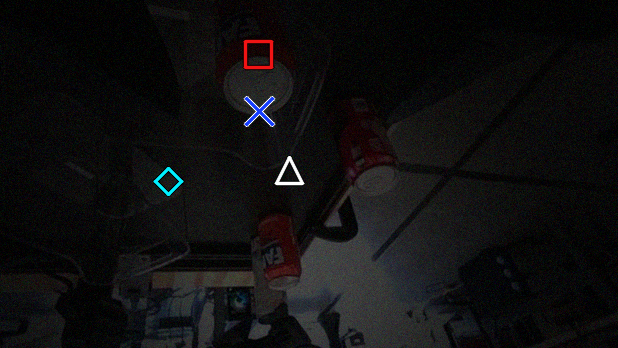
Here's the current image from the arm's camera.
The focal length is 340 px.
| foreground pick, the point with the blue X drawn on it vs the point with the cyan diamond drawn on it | point with the blue X drawn on it |
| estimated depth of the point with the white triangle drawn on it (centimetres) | 55 |
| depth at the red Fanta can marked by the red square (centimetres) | 25 |
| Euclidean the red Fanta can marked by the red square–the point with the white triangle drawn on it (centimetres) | 32 |
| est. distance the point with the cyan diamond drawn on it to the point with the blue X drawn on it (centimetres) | 27 |
